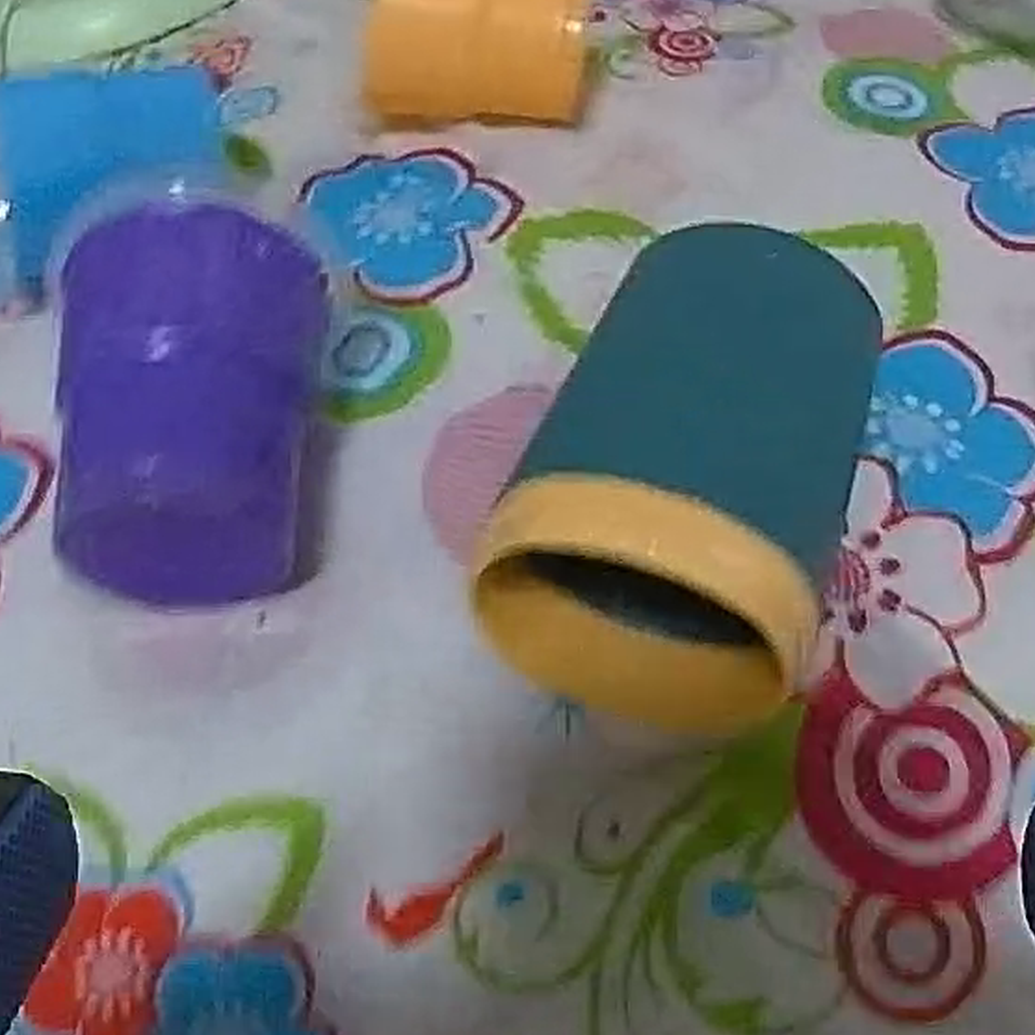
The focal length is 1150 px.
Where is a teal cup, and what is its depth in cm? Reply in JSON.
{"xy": [679, 472], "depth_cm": 20.3}
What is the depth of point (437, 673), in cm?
24.5
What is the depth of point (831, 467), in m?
0.22
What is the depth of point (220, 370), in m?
0.23
